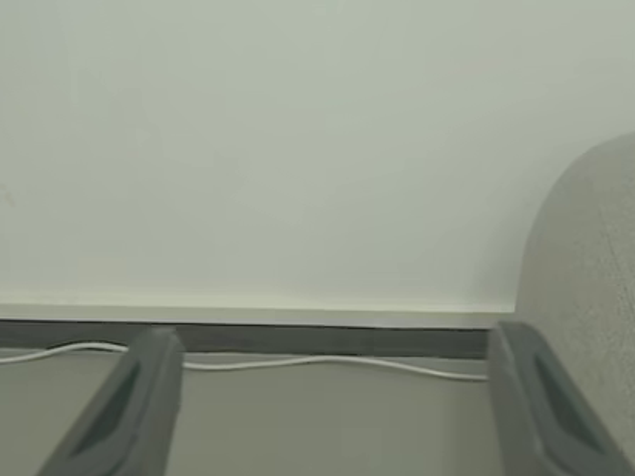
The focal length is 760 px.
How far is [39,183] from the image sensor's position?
0.840 metres

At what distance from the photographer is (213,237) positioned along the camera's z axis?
847 millimetres

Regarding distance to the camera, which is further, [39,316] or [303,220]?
[39,316]

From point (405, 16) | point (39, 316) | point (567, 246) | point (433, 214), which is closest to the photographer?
point (567, 246)

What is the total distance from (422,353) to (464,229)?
0.169 m

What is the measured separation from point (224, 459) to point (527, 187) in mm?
412

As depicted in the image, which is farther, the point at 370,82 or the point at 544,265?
the point at 370,82

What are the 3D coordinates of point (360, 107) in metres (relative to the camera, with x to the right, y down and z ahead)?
(0.040, -0.126, 0.740)

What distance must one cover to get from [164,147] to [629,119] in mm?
456

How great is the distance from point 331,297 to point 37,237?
1.139 feet

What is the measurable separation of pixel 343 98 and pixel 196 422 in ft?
1.247

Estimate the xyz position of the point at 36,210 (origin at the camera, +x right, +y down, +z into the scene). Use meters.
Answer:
(-0.320, -0.031, 0.862)

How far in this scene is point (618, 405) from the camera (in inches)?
13.56

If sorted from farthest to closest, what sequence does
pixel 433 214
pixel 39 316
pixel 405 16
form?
1. pixel 39 316
2. pixel 433 214
3. pixel 405 16

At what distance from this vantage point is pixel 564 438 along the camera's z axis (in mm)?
84

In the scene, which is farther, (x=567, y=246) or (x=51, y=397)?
(x=51, y=397)

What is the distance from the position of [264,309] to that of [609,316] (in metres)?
0.535

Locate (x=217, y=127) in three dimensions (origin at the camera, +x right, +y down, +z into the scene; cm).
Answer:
(-10.3, -11.1, 77.3)

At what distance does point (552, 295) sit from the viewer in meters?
0.478

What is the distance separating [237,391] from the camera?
0.858 metres

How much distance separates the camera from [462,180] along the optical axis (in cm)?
76.5

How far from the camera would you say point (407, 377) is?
86.1 centimetres

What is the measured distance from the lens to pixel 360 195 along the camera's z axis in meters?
0.792
